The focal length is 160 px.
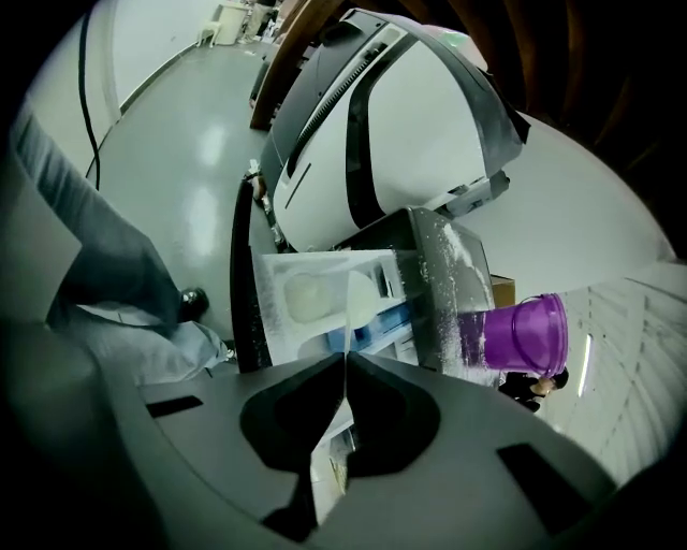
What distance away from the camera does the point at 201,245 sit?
1.939ft

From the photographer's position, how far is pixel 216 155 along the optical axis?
663 mm

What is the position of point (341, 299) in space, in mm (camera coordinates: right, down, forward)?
(-5, 28, 176)

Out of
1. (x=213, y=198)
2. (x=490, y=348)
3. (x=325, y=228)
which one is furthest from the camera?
(x=213, y=198)

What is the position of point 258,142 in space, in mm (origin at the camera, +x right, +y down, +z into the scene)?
(-591, -875, 826)

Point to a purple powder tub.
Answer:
(524, 332)

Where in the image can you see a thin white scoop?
[352, 306]

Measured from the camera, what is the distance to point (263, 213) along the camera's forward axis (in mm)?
787

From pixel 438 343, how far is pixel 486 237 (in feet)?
4.478

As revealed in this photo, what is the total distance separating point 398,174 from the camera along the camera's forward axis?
1.118 ft

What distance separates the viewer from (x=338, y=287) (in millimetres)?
178

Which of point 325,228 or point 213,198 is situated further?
point 213,198

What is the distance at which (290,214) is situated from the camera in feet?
1.915

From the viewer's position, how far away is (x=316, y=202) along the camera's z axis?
0.485 metres

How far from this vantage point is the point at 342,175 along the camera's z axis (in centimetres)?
39.2

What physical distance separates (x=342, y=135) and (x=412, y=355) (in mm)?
484

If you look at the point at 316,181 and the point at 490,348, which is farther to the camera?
the point at 316,181

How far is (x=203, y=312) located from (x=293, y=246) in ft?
1.610

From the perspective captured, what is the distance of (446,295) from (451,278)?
38 millimetres
